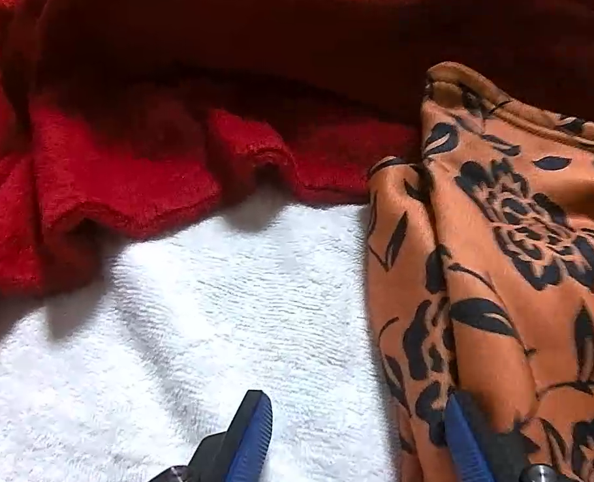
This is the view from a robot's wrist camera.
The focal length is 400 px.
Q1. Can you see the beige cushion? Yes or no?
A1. no

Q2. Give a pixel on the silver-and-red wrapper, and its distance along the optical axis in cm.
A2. not in the image

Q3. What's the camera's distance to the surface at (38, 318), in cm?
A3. 15.4

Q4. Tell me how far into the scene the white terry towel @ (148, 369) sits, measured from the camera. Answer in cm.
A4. 14.8

